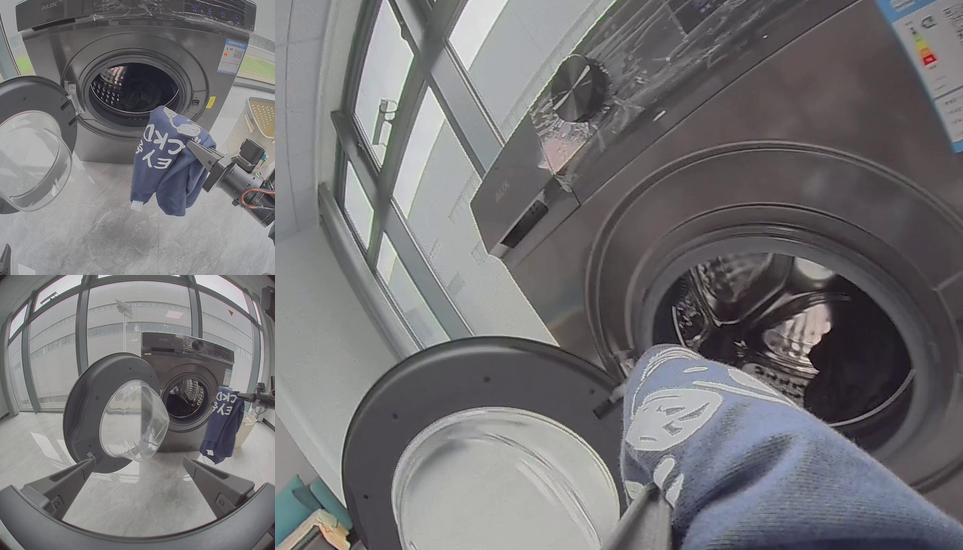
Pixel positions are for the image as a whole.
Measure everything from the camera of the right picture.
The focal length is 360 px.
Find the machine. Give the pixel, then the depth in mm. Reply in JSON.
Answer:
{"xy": [846, 154], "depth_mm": 204}

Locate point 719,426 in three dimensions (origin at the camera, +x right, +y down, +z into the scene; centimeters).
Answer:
(2.4, 3.7, 8.0)

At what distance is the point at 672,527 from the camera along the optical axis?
6.8cm

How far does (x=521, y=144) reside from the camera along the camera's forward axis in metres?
0.386

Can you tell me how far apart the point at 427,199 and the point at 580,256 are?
2211mm

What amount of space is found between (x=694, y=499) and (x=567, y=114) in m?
0.315

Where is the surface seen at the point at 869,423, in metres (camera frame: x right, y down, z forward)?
(0.290, 0.177, 0.333)

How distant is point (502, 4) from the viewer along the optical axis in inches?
49.29

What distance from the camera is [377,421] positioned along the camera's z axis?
0.381 meters

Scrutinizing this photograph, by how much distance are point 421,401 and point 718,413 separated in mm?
424

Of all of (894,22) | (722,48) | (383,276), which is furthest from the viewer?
(383,276)

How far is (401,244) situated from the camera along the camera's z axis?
2565 mm

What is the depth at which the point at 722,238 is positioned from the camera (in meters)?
0.294

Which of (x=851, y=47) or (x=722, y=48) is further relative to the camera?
(x=722, y=48)

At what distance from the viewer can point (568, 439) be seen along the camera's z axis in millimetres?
416

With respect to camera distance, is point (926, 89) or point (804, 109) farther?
point (804, 109)

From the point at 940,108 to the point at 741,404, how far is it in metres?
0.224

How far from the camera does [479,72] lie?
149.0 centimetres
